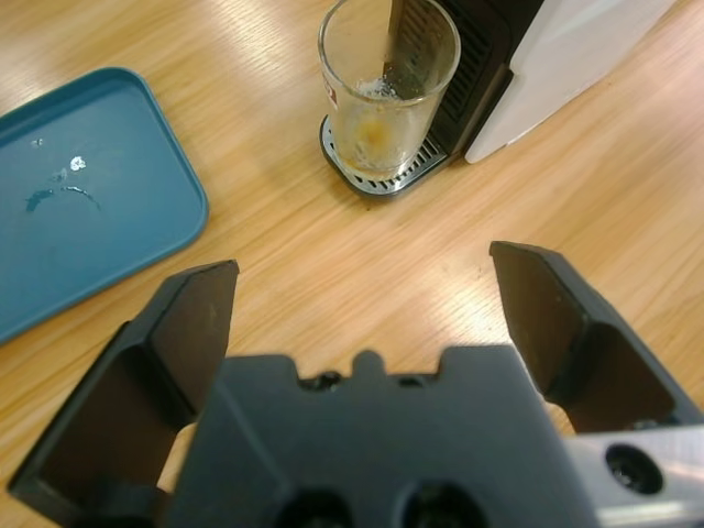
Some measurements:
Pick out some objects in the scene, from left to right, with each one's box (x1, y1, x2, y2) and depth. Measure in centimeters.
1. blue tray: [0, 68, 208, 343]; 25.2 cm
2. clear drinking glass: [318, 0, 460, 180]; 23.7 cm
3. black white coffee machine: [320, 0, 674, 196]; 16.0 cm

